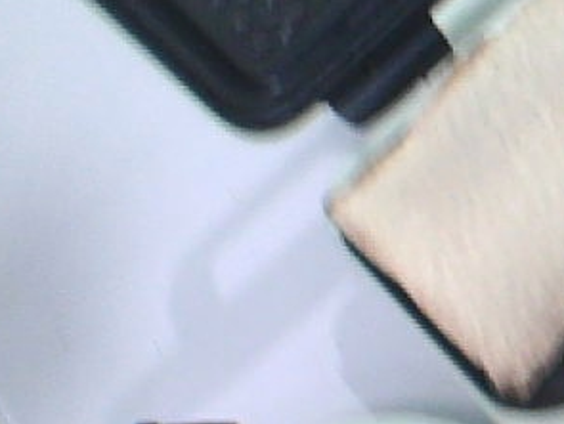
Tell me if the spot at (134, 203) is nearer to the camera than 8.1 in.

no

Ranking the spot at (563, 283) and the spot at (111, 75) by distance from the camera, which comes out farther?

The spot at (111, 75) lies farther out.

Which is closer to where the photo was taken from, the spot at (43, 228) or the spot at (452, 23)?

The spot at (452, 23) sits closer.

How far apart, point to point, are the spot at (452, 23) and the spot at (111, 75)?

Approximately 9.4 in.

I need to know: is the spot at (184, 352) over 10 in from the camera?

yes

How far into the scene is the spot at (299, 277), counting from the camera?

17.0 in, roughly.

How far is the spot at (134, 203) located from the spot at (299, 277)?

Around 4.4 in.

